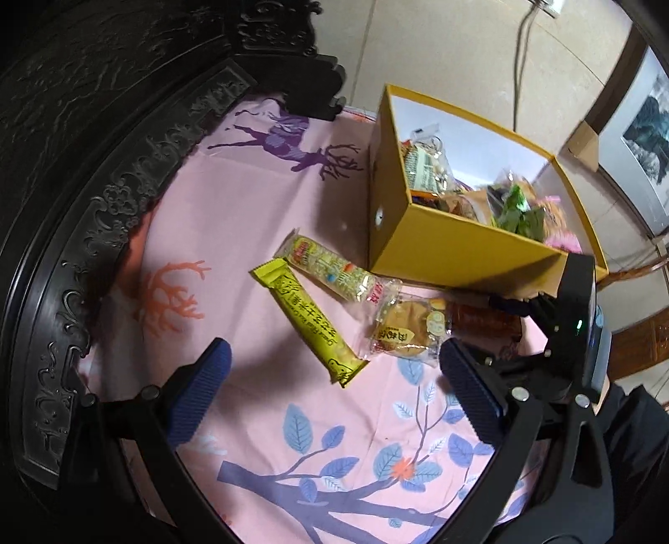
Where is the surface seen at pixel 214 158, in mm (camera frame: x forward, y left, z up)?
(319, 172, 157)

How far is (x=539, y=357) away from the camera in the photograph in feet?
0.536

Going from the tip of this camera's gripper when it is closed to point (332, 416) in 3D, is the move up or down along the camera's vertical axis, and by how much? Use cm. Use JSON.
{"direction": "down", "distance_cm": 9.8}

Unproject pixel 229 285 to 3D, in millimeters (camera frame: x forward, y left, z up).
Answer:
(242, 105, -18)

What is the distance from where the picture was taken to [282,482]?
16.3cm

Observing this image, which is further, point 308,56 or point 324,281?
point 308,56

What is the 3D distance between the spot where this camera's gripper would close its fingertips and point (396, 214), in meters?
0.102

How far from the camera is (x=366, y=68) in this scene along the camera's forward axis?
14.25 inches

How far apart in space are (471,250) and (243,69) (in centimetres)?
42.9

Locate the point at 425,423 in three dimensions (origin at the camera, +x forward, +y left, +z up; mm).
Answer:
(205, -89, -152)

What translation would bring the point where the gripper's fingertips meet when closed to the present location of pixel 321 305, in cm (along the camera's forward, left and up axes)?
(11.6, 1.2, -0.2)

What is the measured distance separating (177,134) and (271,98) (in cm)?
22.8

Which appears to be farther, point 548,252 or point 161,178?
point 161,178

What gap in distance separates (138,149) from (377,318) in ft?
0.981

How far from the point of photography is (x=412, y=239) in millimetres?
192

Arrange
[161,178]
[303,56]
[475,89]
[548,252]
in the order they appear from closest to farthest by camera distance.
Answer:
[548,252] → [161,178] → [303,56] → [475,89]

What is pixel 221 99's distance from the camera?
283 mm

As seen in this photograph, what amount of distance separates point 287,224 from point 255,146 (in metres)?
0.156

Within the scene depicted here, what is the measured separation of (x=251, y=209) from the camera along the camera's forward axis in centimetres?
28.7

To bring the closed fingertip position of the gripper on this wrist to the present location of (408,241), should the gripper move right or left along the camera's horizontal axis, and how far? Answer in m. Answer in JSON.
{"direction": "right", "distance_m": 0.059}

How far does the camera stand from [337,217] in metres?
0.297

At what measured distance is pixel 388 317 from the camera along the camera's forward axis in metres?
0.227

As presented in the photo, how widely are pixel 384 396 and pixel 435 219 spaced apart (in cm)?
16.2

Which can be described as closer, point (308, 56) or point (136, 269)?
point (136, 269)

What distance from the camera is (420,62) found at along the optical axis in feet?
1.070

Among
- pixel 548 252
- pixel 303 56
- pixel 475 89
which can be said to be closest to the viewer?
pixel 548 252
